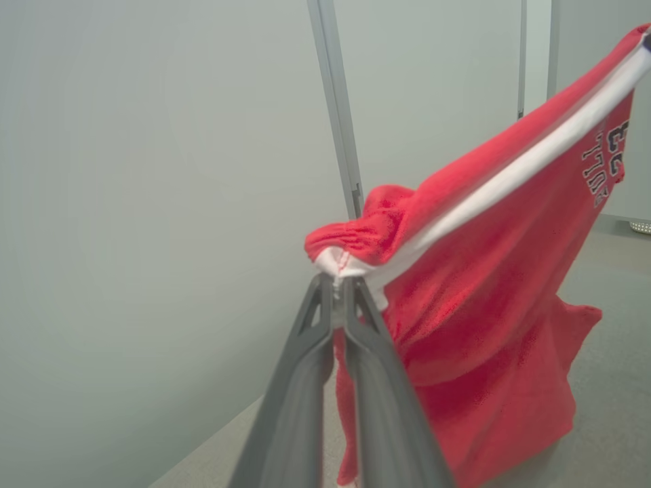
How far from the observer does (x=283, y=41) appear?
67.6 centimetres

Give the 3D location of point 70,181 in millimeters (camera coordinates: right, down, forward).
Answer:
(-371, -90, 496)

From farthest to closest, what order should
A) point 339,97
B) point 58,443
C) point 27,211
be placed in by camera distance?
point 339,97 → point 58,443 → point 27,211

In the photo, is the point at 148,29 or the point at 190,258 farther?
the point at 190,258

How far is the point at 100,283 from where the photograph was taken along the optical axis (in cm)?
55.0

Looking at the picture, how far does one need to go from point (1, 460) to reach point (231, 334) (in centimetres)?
40.9

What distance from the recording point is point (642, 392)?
36.3cm

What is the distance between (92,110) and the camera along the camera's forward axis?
0.494m

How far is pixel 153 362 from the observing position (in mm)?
632

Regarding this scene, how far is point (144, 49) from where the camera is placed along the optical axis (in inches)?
20.39

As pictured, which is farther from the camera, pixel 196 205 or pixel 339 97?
pixel 339 97

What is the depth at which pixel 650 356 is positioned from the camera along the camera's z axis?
0.406 meters

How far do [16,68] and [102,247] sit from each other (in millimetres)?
258

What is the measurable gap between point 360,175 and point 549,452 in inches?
27.88

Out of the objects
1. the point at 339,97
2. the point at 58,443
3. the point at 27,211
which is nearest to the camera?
the point at 27,211

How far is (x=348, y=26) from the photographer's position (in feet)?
2.412

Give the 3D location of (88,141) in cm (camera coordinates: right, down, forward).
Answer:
(-34.5, -14.9, 49.9)

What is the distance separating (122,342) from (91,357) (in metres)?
0.049

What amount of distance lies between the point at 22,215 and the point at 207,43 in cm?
38.6

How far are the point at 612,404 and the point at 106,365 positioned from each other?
752 mm

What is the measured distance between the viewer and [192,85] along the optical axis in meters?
0.580

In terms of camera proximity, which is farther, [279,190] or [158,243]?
[279,190]

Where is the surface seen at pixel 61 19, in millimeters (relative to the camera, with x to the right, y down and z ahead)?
(-345, -295, 443)
